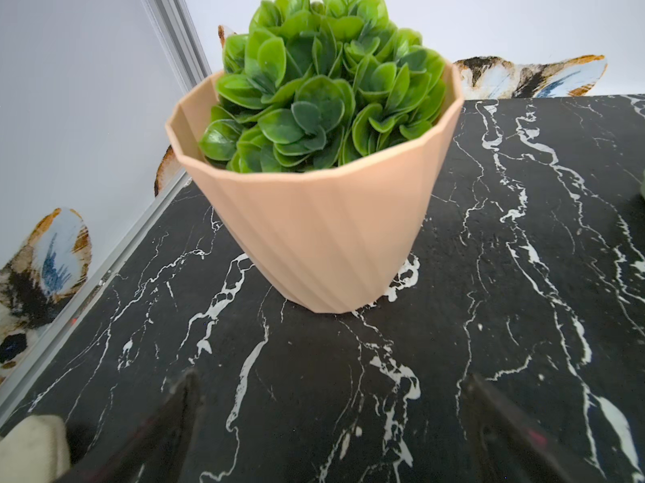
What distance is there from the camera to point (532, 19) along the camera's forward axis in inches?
11.83

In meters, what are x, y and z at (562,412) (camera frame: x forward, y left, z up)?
(0.136, -0.123, -0.082)

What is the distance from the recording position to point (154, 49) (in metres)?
0.370

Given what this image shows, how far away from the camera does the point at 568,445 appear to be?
128 mm

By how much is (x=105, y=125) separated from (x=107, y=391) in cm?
27.9

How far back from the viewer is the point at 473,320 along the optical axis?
0.563 feet

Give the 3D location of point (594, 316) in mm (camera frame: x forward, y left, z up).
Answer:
(162, -168, -44)

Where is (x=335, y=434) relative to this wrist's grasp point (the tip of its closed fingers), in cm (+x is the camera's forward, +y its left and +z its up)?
(5.0, -0.4, -4.8)

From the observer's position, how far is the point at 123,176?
0.337 metres

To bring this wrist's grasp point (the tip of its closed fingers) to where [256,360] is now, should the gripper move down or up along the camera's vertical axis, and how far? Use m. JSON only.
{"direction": "down", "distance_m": 0.022}

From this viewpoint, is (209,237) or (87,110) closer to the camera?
(209,237)

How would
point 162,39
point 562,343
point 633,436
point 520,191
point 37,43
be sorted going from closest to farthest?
1. point 633,436
2. point 562,343
3. point 520,191
4. point 37,43
5. point 162,39

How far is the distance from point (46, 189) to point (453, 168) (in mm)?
397

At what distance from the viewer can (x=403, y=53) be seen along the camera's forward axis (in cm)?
13.1

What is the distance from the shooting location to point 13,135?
0.810ft

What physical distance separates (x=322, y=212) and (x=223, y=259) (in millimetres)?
161

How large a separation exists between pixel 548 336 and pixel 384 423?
0.361 ft

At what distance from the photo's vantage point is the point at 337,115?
0.373 feet

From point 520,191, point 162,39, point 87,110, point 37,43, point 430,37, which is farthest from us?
point 162,39

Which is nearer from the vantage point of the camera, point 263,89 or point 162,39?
point 263,89

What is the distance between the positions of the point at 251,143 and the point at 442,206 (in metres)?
0.181

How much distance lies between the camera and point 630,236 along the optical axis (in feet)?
0.628

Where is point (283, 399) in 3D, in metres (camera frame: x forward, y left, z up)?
(0.161, 0.022, -0.086)

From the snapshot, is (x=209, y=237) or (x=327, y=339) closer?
(x=327, y=339)

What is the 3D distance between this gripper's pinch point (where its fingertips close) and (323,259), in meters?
0.049

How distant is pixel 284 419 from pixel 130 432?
3.92 inches

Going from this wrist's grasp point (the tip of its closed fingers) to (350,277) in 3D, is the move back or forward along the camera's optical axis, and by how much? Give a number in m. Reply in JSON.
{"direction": "forward", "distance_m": 0.045}
